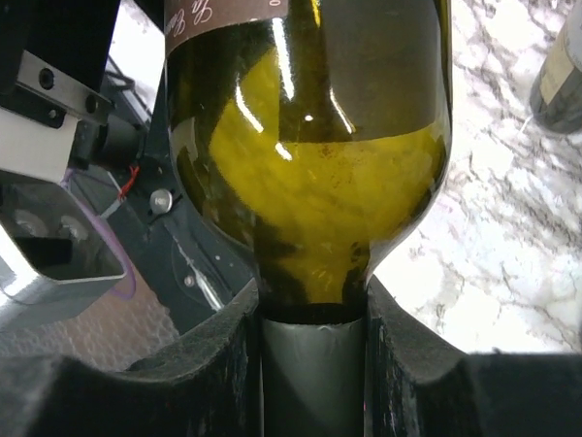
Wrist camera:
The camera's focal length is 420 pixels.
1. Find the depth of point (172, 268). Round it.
51 centimetres
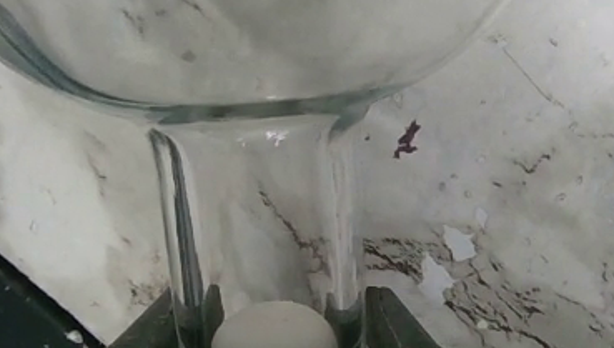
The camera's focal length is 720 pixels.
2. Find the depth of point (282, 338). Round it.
11 centimetres
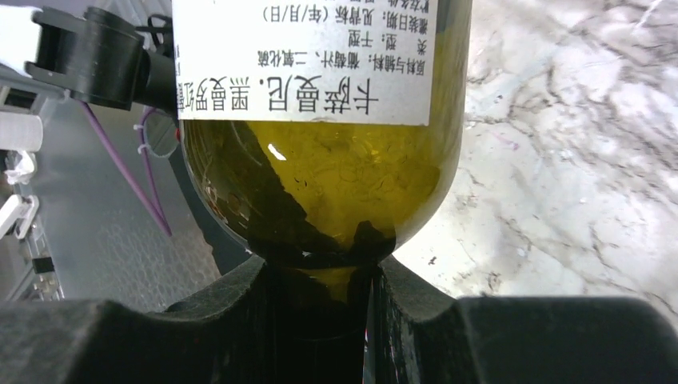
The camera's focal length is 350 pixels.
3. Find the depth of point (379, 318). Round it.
9 centimetres
